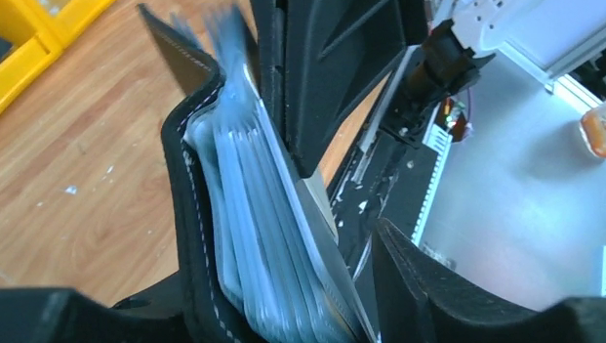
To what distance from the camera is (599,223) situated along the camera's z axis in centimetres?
72.0

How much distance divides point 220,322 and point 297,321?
0.021m

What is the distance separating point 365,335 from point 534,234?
0.645 meters

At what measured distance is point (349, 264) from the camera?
1.661ft

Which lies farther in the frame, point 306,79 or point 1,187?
point 1,187

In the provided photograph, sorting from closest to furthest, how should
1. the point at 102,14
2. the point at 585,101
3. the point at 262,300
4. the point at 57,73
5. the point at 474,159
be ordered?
the point at 262,300, the point at 57,73, the point at 102,14, the point at 474,159, the point at 585,101

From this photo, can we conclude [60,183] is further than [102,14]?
No

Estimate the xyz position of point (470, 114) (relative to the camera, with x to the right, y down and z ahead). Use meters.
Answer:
(0.287, -0.097, 0.704)

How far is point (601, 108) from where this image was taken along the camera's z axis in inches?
30.30

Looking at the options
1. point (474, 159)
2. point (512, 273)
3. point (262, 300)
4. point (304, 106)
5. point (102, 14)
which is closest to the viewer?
point (262, 300)

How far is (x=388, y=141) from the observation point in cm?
60.9

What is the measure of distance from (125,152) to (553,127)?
752mm

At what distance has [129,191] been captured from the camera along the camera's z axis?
0.448 m

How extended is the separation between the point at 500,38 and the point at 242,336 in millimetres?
525

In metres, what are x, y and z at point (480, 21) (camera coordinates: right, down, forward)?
(0.215, -0.182, 0.497)

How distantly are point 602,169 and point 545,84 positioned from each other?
0.662 feet

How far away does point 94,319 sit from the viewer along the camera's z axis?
0.041 meters

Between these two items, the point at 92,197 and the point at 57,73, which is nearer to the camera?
the point at 92,197

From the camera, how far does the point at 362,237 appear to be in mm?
527

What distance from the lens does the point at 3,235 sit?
1.285 ft

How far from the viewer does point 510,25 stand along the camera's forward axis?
48.3 centimetres

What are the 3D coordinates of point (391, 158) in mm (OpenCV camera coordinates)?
(128, -18, 598)

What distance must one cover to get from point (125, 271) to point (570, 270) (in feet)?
2.106
